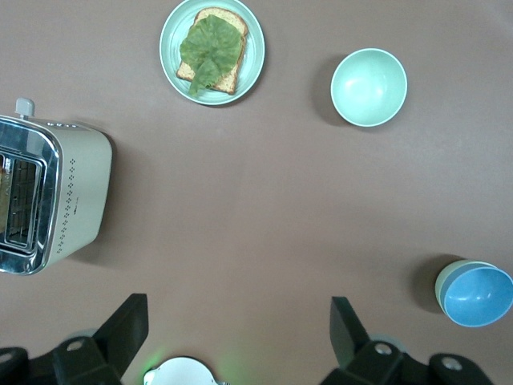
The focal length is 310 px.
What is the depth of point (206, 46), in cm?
57.3
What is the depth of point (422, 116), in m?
0.608
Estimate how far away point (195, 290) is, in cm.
69.1
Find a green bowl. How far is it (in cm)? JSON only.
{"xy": [369, 83], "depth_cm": 58.7}
